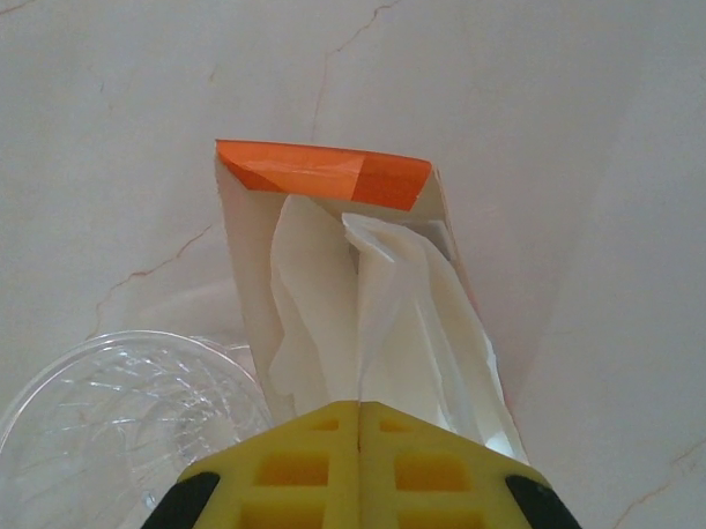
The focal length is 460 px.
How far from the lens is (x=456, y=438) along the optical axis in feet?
0.244

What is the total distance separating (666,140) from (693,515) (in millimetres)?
184

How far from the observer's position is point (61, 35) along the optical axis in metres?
0.250

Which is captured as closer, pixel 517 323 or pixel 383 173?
pixel 383 173

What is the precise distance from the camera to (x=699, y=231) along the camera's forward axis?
226 millimetres

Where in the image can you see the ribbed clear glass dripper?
(114, 412)

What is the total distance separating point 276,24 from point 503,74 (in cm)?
12.5

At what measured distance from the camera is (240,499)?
0.191 feet

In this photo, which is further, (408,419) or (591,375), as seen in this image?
(591,375)

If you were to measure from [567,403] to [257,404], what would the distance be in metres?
0.152

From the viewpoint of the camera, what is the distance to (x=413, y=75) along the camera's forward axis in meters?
0.240

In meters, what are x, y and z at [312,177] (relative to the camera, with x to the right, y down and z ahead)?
(-0.009, -0.020, 0.106)

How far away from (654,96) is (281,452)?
263mm

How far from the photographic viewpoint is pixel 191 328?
23.1cm

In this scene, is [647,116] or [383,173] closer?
[383,173]

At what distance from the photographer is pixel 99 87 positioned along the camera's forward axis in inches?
9.70

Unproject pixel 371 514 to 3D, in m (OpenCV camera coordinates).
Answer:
(0.002, 0.031, 0.056)

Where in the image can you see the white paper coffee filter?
(392, 321)

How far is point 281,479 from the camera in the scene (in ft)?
0.238
